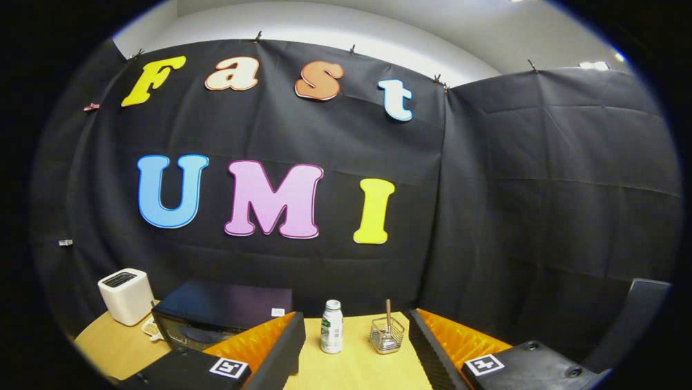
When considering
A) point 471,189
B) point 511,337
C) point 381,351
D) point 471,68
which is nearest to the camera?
point 381,351

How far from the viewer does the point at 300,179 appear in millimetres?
931

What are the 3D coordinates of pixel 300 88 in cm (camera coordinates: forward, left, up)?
(95.0, 22.2, 58.4)

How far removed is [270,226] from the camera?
873 millimetres

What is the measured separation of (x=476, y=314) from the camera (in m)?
0.830

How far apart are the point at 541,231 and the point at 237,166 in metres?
1.302

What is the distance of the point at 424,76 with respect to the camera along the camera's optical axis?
1235mm

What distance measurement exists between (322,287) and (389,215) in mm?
493

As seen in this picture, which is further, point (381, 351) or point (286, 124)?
point (286, 124)

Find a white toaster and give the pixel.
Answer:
[126,296]

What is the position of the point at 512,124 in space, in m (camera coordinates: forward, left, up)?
(0.870, -0.824, 0.440)

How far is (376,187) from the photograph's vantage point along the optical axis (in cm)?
105.0

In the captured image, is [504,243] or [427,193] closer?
[504,243]

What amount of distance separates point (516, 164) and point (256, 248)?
1.239m

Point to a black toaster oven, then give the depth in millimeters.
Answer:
[215, 312], 386 millimeters

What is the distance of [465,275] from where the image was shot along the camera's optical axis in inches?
38.66

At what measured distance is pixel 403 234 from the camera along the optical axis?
3.562 feet

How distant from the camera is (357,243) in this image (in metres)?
0.996

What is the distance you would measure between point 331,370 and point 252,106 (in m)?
1.123
